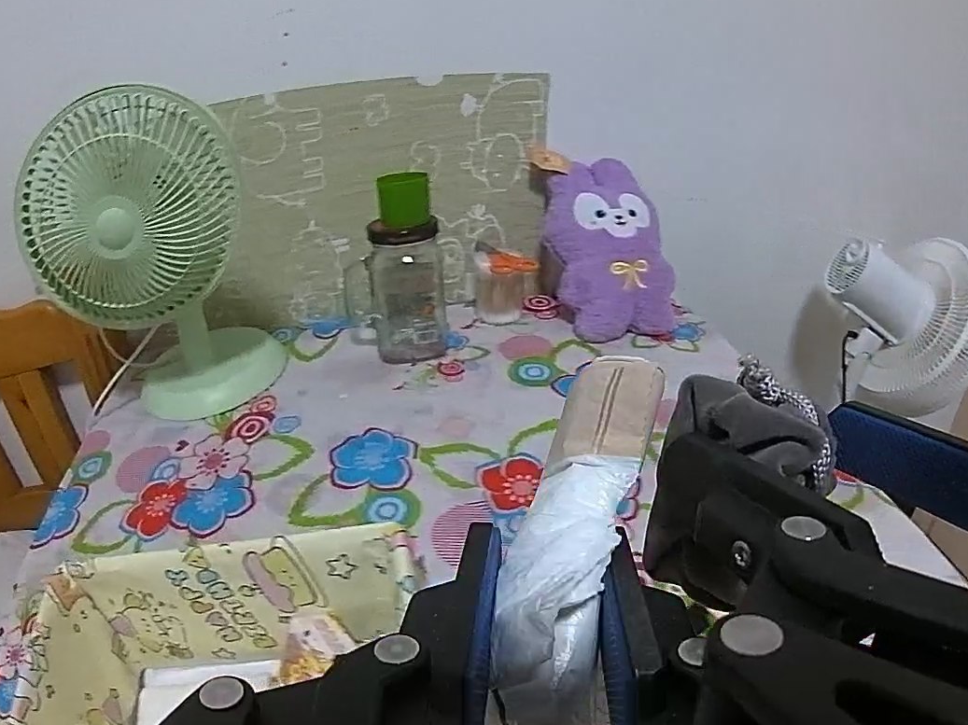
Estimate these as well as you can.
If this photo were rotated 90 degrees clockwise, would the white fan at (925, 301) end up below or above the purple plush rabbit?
below
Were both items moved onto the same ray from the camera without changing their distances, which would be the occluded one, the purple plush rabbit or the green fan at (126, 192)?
the purple plush rabbit
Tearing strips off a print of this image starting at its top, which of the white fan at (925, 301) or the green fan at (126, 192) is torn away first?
the green fan
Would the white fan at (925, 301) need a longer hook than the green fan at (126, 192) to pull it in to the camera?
yes
